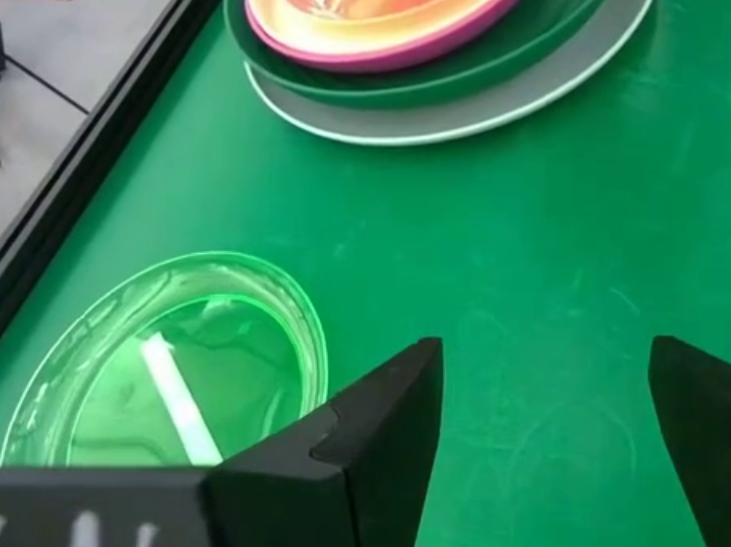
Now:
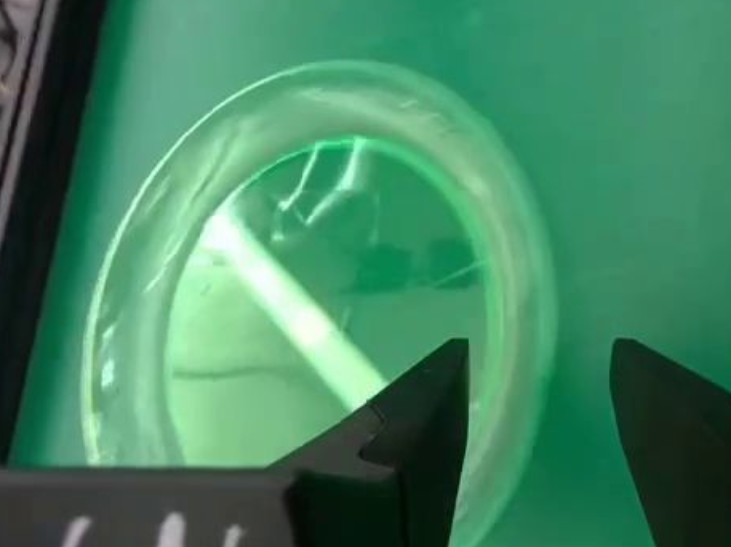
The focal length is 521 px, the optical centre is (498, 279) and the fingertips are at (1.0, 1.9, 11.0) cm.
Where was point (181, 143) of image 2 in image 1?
[130, 280]
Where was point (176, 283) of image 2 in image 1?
[99, 368]
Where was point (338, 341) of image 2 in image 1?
[201, 426]
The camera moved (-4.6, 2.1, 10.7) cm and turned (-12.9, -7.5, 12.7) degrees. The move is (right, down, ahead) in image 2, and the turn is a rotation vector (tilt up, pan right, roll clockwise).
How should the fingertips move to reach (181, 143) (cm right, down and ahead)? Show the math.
In image 1: (130, 280)
Lens distortion: small
Without the rotation = (130, 280) rotated by (12.9, 7.5, -12.7) degrees = (217, 235)
Disparity in y = 235 - 143 = 92 px
Pixels from centre = 235 - 279 = -44 px
Depth = (focal length · move down - pixels from centre · move ahead) / disparity = (521 · 2.1 - (-44) · 10.7) / 92 = (1094.1 - (-470.8)) / 92 = 1564.9 / 92 = 17.0 cm
Right of the camera ≈ -10.5 cm
Down from the camera ≈ -4.5 cm
From the fingertips = (right, down, depth) - fingertips = (-10.5, -4.5, 17.0) - (1.0, 1.9, 11.0) = (-11.5, -6.4, 6.0) cm
Between the fingers? no
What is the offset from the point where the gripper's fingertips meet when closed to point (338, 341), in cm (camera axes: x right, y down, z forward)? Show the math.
In image 1: (201, 426)
Lens distortion: too large to triangulate
Depth ≈ 14.4 cm
Right of the camera = (x - centre x) · depth / focal length = (338 - 498) · 14.4 / 521 = -4.4 cm
Down from the camera = (y - centre y) · depth / focal length = (341 - 279) · 14.4 / 521 = 1.7 cm
From the fingertips = (right, down, depth) - fingertips = (-4.4, 1.7, 14.4) - (1.0, 1.9, 11.0) = (-5.4, -0.2, 3.4) cm
Between the fingers? no
